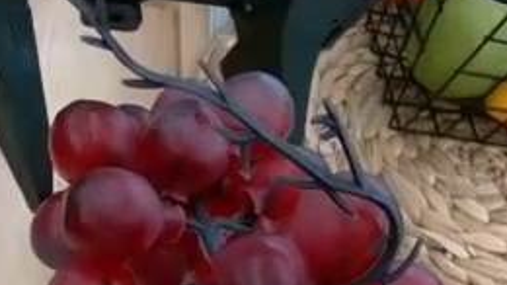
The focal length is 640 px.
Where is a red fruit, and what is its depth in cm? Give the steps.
Location: (98, 131)
Edge pixels: (49, 150), (138, 121)
Apparent size = √((138 - 49)² + (150 - 121)²) = 94 px
True size ≈ 1.9 cm
Depth = focal length × true size / apparent size = 640 × 1.9 / 94 = 12.9 cm
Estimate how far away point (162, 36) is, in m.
0.441
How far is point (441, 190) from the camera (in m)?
0.393
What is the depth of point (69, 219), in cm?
11.6
